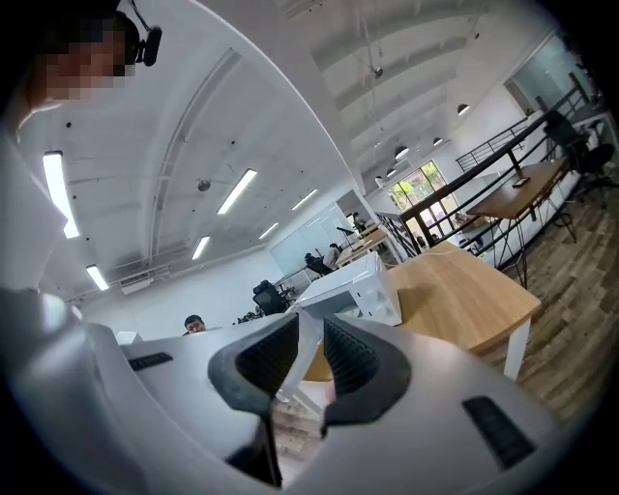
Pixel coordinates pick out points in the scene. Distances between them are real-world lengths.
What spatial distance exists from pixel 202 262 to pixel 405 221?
19.325 ft

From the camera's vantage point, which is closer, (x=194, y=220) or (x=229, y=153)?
(x=229, y=153)

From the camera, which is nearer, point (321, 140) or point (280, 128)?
point (280, 128)

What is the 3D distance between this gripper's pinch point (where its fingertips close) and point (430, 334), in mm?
530

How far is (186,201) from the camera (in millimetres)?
2735

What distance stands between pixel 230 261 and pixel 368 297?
245.20 inches

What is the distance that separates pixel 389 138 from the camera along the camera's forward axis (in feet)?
14.160

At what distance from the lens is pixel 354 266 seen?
715 mm

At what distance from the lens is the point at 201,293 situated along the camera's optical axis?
170.35 inches

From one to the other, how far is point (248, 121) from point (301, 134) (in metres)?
1.429

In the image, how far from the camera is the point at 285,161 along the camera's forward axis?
3.774 meters

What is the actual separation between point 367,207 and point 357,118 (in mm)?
3150

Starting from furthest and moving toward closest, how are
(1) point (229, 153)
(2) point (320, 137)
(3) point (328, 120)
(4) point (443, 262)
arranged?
(2) point (320, 137)
(1) point (229, 153)
(3) point (328, 120)
(4) point (443, 262)

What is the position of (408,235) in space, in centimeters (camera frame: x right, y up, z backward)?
(93.9, 9.6, -123.6)

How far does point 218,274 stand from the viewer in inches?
198.46

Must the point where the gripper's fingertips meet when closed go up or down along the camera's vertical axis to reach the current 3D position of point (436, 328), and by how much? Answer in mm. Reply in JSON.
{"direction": "down", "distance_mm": 224}

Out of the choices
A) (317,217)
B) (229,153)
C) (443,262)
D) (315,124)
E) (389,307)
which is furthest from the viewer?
(317,217)

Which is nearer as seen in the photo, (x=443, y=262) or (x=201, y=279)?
(x=443, y=262)

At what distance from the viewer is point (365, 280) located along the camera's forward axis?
0.498 m

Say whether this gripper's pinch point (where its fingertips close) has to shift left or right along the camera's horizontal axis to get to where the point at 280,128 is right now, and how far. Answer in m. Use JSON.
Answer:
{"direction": "left", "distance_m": 0.628}

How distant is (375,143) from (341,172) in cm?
169.8

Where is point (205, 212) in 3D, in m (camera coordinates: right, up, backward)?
(-2.976, 0.946, -3.568)

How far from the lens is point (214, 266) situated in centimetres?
505.5

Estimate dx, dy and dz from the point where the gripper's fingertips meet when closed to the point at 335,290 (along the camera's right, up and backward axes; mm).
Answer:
(112, -138, -488)

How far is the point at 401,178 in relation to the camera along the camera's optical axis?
18.264ft

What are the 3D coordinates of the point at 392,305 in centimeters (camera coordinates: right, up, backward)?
(30.3, -22.1, -47.6)

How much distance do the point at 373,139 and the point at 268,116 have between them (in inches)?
153.13
